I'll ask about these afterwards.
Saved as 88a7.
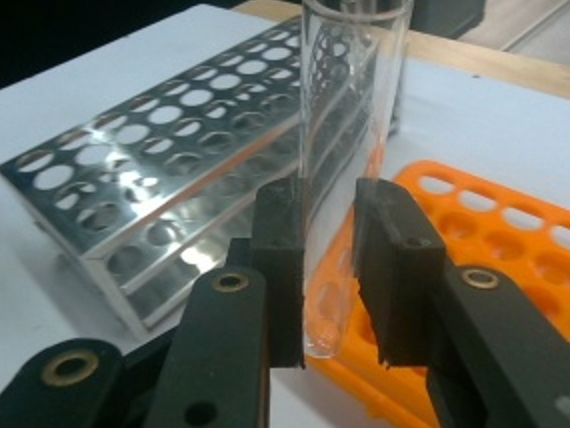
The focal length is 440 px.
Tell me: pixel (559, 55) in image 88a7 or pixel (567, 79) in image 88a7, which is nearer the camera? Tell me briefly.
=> Closer: pixel (567, 79) in image 88a7
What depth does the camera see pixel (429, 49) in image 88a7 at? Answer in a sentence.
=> The camera is 48.4 centimetres from pixel (429, 49) in image 88a7.
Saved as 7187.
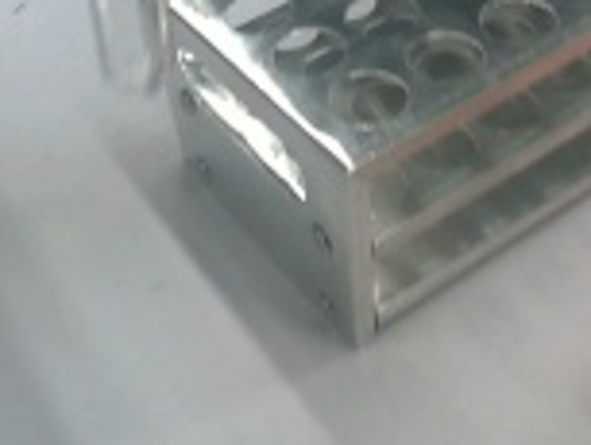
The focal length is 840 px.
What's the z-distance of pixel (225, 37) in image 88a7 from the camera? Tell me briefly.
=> 51.8 centimetres, roughly.
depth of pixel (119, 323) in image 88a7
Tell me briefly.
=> Maybe 24.4 centimetres.
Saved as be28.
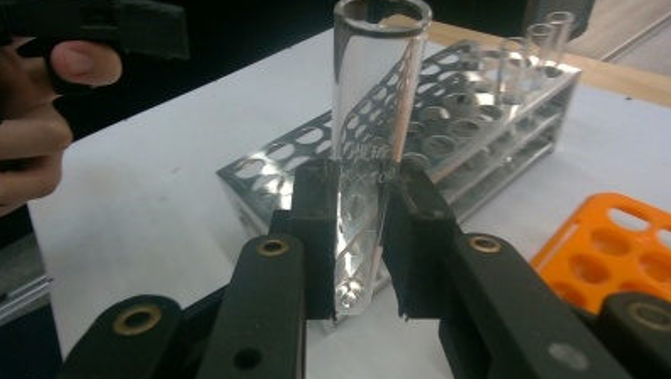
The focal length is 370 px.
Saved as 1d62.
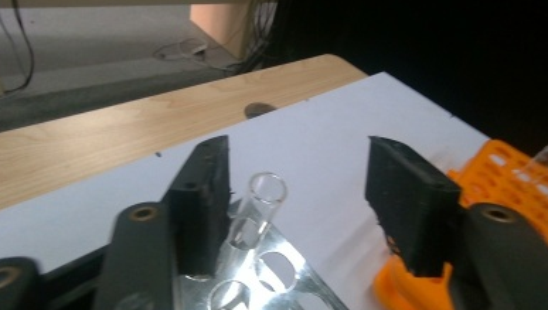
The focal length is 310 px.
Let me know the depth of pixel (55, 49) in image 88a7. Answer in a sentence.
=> That's 71.8 centimetres.
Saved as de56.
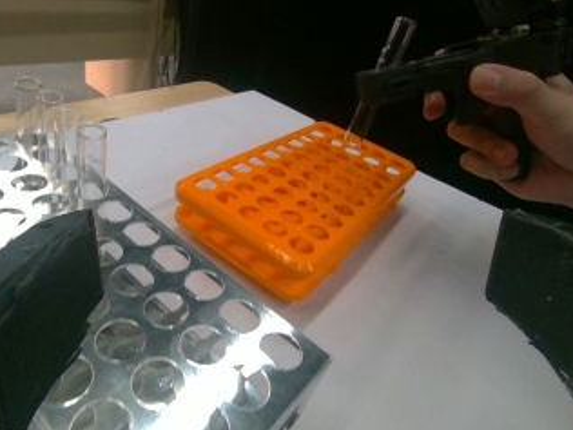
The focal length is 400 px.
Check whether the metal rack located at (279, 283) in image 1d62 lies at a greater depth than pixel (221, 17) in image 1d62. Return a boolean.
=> False
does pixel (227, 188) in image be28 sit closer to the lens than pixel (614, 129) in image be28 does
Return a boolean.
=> True
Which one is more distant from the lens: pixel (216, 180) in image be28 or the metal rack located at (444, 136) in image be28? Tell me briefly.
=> pixel (216, 180) in image be28
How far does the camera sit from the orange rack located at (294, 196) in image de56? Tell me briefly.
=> Depth: 31.8 centimetres.
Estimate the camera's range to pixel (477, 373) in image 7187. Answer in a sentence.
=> It's roughly 23.2 centimetres from the lens.
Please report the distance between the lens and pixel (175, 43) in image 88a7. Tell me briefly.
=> 51.7 centimetres from the camera.
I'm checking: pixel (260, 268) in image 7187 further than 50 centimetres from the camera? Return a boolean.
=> False
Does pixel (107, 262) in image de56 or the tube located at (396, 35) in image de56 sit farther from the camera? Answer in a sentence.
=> The tube located at (396, 35) in image de56 is the farther one.
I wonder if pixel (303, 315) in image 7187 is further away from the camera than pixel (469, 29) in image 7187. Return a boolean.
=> True
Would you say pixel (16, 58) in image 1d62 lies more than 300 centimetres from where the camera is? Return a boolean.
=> False
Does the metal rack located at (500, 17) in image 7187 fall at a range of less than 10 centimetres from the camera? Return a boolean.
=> False
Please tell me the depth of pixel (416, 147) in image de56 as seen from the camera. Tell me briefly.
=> About 114.4 centimetres.
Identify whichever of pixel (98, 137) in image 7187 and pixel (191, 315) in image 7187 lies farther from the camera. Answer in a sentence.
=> Pixel (98, 137) in image 7187 is further away.
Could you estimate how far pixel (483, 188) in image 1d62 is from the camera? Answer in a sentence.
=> It's 26.1 centimetres away.
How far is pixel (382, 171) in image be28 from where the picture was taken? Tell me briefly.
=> Around 7.9 centimetres.
